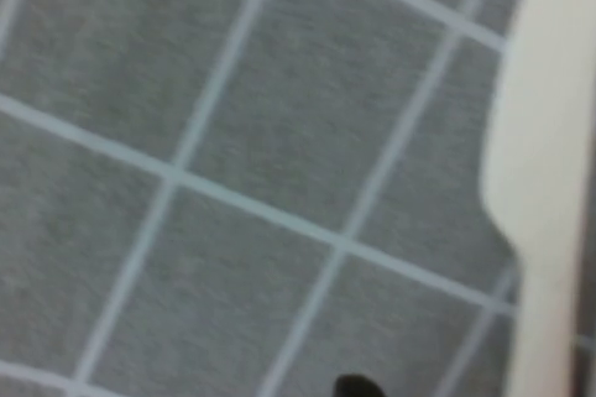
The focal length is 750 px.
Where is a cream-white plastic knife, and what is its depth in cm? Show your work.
Pixel: (542, 229)
Edge pixels: (485, 208), (587, 218)
Size in pixels = √((587 - 485)² + (218 - 208)²) = 102 px
True size ≈ 2.3 cm
Depth = focal length × true size / size in pixels = 750 × 2.3 / 102 = 16.9 cm
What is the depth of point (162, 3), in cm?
13.4
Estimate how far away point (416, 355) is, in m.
0.17
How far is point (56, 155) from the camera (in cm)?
13.8
